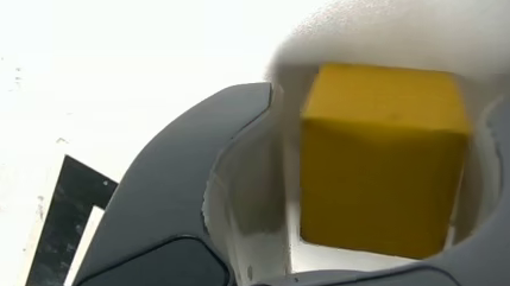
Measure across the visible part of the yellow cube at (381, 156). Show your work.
Physical size: about 5.4 cm
Opposite edges: (373, 252), (390, 69)
Size in the image = sqrt((390 - 373)^2 + (252 - 69)^2) = 184 px
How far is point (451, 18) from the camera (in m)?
0.134
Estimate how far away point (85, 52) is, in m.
0.165
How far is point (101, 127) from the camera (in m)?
0.179
